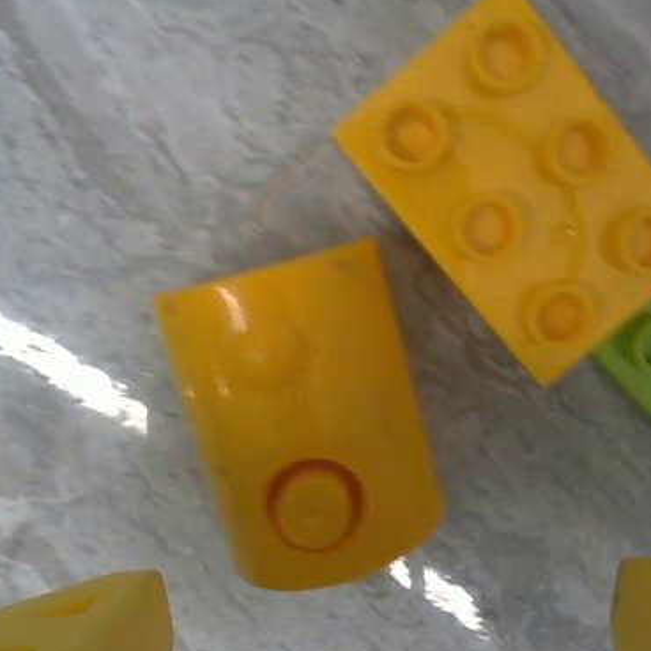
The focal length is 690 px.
### Would it be wrong to deny that the flat orange brick at (x=540, y=176) is to the right of the rounded orange brick at (x=301, y=423), from the camera's perspective?
yes

### An arrow drawn on the photo from the rounded orange brick at (x=301, y=423) to the flat orange brick at (x=540, y=176) points which way horizontally, left or right?
right

